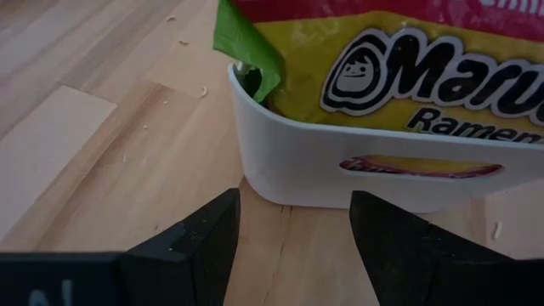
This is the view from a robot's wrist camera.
Question: For the log: distance between point x=246, y=106 and point x=468, y=150 in cm? Roughly is fine.
Answer: 7 centimetres

Question: What is the depth value of point x=468, y=150 in cm? Roughly is fine.
Answer: 8 centimetres

Question: For point x=401, y=51 and point x=305, y=171, which is farther from the camera?
Answer: Point x=305, y=171

Question: Identify whichever of point x=512, y=70 and point x=55, y=188 lies farther from the camera.
Answer: Point x=55, y=188

Question: how much behind point x=246, y=106 is point x=121, y=173
(in cm) Roughly is fine.
Answer: 8 centimetres

